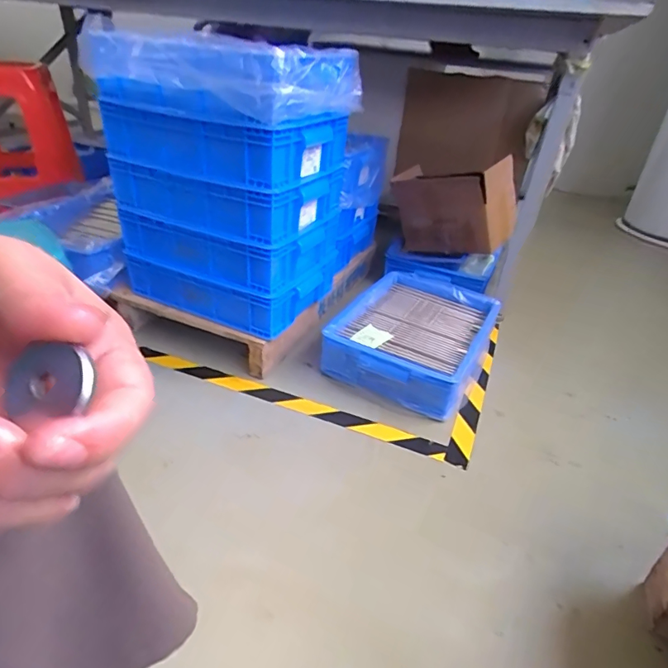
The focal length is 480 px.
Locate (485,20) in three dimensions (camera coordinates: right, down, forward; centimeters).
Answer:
(31.7, -65.5, 99.6)

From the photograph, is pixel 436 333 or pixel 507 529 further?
pixel 436 333

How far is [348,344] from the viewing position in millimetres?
1031

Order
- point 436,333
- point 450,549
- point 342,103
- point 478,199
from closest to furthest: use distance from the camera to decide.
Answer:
1. point 450,549
2. point 342,103
3. point 436,333
4. point 478,199

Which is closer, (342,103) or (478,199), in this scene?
(342,103)

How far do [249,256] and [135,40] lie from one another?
0.421m

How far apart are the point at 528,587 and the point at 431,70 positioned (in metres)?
1.695

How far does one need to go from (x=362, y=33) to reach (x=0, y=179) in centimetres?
141.1

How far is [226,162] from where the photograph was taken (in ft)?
2.883

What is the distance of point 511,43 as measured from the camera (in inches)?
42.55

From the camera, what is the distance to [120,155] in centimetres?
97.9

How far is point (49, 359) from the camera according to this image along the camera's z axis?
14.2cm

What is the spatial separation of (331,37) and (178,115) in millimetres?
1196

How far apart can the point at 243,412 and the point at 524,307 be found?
1044 mm

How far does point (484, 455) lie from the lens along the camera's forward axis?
0.935 m

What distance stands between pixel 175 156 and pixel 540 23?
76.2cm

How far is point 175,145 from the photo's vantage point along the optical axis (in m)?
0.911

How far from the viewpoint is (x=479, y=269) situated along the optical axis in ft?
4.679

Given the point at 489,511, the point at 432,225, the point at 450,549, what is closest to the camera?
the point at 450,549

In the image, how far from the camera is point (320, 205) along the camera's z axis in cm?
104.6

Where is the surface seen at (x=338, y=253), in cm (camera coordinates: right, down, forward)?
(1.2, -21.6, 127.8)

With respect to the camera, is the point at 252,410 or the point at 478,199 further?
the point at 478,199

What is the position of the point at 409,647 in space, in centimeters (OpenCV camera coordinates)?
(8.9, 36.8, 55.9)
